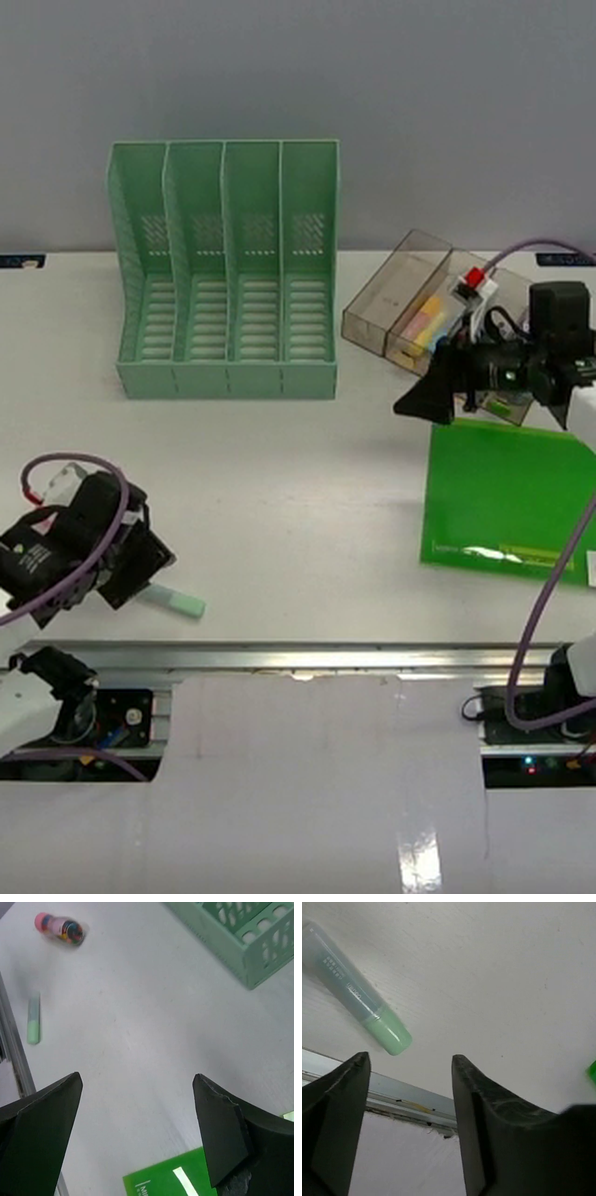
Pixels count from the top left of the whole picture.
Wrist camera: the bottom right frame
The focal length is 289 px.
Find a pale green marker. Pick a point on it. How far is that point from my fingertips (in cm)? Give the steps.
Where the fingertips would meet: pixel (409, 1055), depth ≈ 14.9 cm
Pale green marker: pixel (348, 998), depth ≈ 20.1 cm
Ahead = object depth − fingertip depth = 20.1 − 14.9 = 5.2 cm
Right of the fingertips ≈ -4.4 cm
Down from the fingertips ≈ -3.4 cm
Straight-line distance = √(ahead² + right² + down²) = √(5.2² + (-4.4)² + (-3.4)²) = 7.6 cm
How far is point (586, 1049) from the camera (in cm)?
37.6
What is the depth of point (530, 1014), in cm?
30.3
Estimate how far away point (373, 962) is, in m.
0.210
